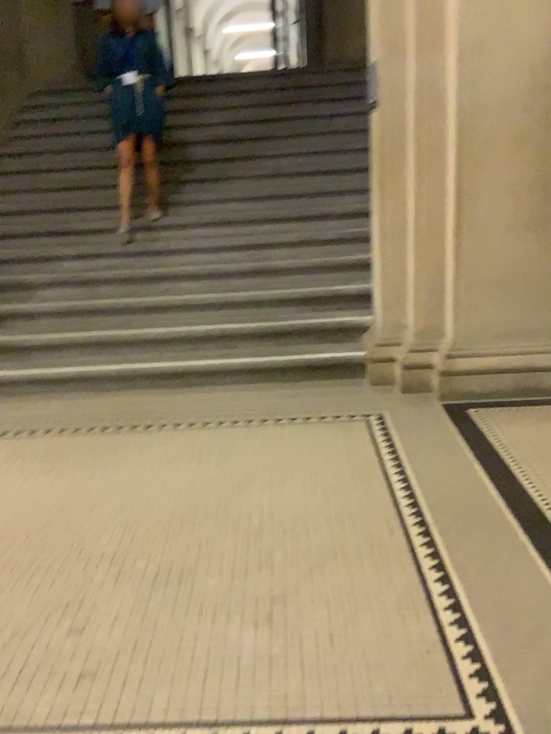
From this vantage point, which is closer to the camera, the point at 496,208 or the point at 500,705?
the point at 500,705

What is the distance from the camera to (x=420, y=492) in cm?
318

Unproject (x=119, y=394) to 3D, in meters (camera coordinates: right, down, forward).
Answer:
(-0.95, 0.17, 4.70)

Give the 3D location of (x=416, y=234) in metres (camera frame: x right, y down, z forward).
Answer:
(0.79, -0.74, 4.37)

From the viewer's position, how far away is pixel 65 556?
9.17 feet

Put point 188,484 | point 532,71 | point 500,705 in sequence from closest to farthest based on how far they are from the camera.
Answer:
point 500,705 → point 188,484 → point 532,71

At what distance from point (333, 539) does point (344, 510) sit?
0.81 ft

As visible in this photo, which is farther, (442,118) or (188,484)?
(442,118)

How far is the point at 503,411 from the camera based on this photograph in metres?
4.03

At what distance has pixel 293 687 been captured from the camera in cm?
205

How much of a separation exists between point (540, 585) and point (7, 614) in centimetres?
169

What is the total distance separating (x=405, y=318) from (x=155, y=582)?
8.01 ft

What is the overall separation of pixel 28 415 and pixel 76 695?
8.37ft

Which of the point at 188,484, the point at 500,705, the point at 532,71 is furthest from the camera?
the point at 532,71

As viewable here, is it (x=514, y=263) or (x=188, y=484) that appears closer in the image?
(x=188, y=484)

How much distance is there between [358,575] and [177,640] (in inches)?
25.7

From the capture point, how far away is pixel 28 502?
3317 mm

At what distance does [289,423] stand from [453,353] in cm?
101

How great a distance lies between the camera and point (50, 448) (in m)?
4.00

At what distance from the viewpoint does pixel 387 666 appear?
2121mm

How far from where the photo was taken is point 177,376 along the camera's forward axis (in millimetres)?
4950

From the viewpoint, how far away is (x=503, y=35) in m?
3.91

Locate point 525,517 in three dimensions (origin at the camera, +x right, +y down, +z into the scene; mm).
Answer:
(935, 563, 2932)
